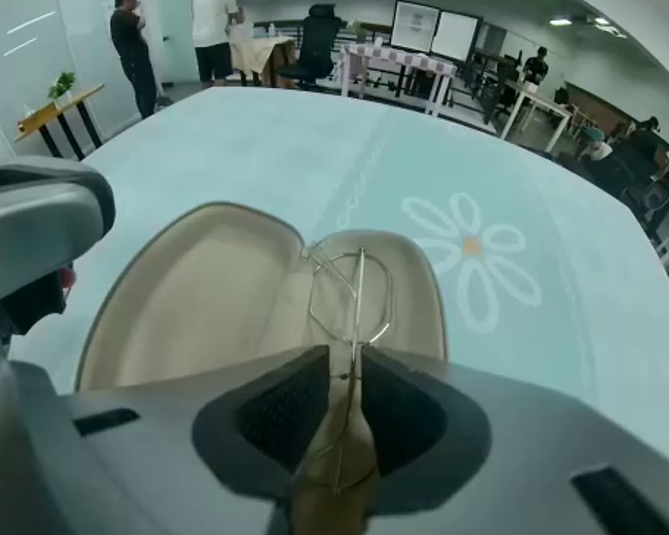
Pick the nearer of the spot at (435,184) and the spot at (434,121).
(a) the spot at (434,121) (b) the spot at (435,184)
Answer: b
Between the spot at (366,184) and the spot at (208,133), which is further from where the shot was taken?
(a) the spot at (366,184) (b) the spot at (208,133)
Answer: b
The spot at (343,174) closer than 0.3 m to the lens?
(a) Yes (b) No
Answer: a
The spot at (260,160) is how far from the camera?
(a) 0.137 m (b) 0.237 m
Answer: b
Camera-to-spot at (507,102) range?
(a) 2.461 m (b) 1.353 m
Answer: a
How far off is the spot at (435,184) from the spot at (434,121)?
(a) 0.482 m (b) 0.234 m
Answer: b
